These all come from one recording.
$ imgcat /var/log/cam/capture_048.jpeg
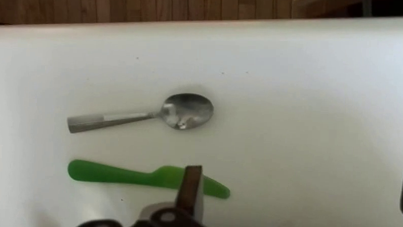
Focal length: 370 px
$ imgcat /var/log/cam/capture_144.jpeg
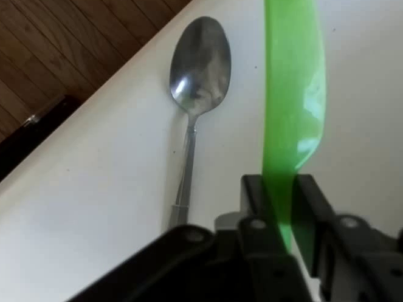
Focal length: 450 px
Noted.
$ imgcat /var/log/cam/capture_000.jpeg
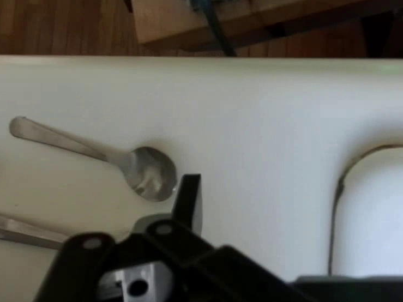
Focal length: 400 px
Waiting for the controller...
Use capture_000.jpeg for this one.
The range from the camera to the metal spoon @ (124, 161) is 25.1 centimetres.
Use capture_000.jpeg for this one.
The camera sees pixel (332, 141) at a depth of 21.0 centimetres.
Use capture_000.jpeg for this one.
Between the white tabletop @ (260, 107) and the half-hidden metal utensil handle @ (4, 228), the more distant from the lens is the half-hidden metal utensil handle.
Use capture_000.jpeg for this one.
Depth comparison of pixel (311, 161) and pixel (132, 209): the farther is pixel (132, 209).
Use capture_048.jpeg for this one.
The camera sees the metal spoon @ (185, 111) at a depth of 35.2 centimetres.
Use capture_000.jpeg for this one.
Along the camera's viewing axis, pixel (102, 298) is 9.6 centimetres out.
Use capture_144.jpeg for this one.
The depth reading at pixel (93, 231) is 30.0 centimetres.
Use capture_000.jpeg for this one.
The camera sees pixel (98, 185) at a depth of 25.7 centimetres.
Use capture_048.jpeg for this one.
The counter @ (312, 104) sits 32.5 centimetres from the camera.
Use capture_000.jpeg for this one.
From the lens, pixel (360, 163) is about 19.8 centimetres away.
